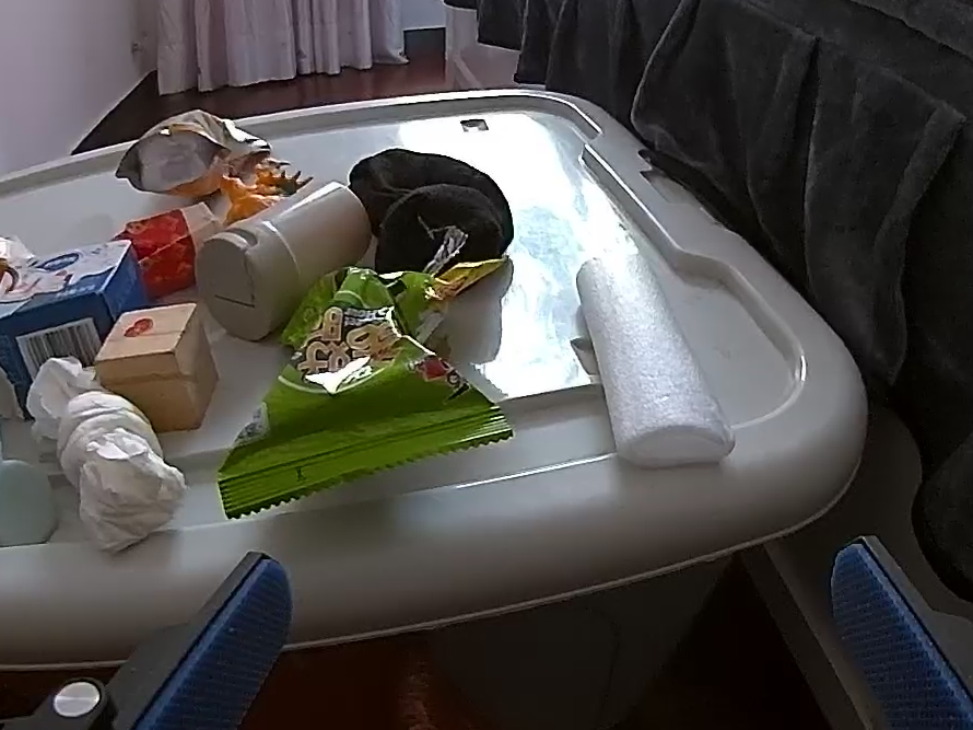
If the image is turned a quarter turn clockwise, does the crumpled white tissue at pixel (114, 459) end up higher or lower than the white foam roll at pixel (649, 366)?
higher
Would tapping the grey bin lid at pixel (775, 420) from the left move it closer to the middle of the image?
no
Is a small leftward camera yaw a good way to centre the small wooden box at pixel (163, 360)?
yes
